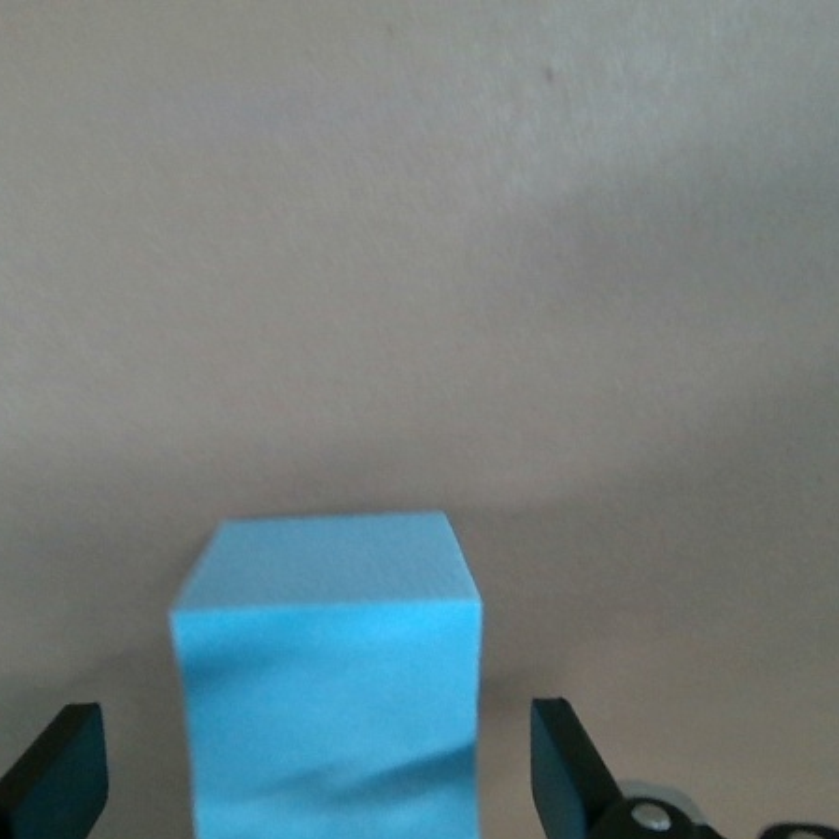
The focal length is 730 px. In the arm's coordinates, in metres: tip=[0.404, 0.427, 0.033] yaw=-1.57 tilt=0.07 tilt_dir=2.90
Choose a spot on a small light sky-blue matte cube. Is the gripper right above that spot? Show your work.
Small light sky-blue matte cube: pixel (327, 634)
Where the gripper would land: (319, 714)
Error right in the picture ~ 0.005 m
Error up in the picture ~ 0.033 m
Picture right, in the arm's axes = (cos(yaw), sin(yaw)) = (cos(-1.57), sin(-1.57)) = (0.001, -1.000)
Picture up, in the arm's axes = (-sin(yaw), cos(yaw)) = (1.000, 0.001)
Move = error right * picture right + error up * picture up = 0.005 * (0.001, -1.000) + 0.033 * (1.000, 0.001) = (0.033, -0.005) m
Goal = tip + move = (0.404, 0.427) + (0.033, -0.005) = (0.437, 0.422) m
Distance to move = sqrt(0.033**2 + (-0.005)**2) = 0.033 m
Lined up (within 0.02 m)? 0.033 >= 0.02, so no
